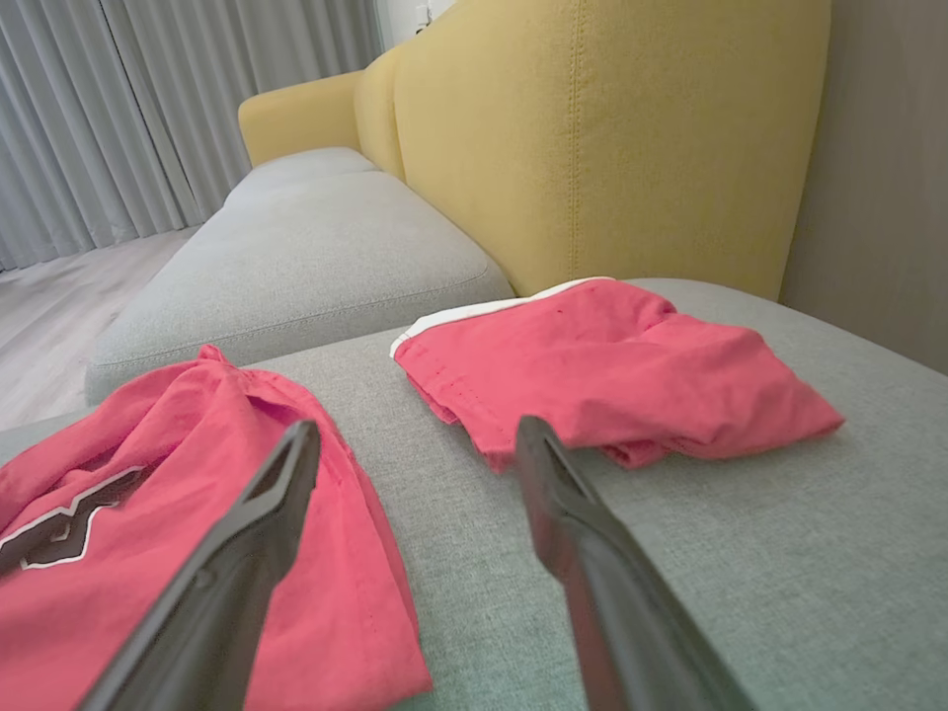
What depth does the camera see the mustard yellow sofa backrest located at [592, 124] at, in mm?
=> 469 millimetres
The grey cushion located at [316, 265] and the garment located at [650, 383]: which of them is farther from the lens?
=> The grey cushion
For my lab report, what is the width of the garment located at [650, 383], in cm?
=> 17 centimetres
